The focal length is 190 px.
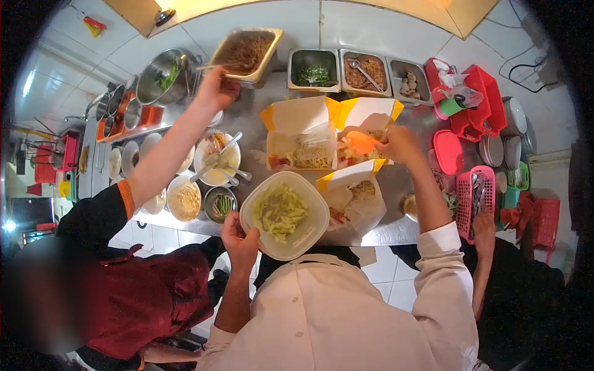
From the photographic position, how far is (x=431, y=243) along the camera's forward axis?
0.29 meters

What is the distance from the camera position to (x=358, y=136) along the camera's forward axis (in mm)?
501

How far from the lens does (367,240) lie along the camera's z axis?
566 mm

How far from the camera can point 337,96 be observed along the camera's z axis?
562 mm

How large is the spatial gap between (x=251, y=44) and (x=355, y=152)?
0.43 m

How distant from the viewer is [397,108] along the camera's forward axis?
415mm

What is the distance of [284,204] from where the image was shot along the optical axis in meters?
0.55

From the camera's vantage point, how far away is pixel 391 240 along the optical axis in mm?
567

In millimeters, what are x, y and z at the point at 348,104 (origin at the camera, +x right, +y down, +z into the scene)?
(132, -197, 417)

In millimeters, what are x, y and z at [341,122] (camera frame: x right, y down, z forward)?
(129, -172, 478)

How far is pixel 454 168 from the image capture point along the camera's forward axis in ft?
1.69

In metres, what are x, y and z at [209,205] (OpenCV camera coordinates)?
(-0.274, 0.064, 0.584)

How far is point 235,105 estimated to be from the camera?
0.62 m

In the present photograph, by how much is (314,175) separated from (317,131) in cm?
14.8

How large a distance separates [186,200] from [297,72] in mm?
599
